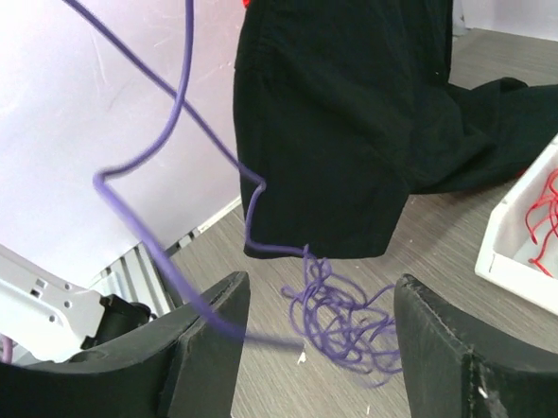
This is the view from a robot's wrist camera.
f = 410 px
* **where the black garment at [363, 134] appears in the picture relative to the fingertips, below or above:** Above.
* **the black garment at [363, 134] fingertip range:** 10 inches.
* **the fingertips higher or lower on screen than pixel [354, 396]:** Higher.
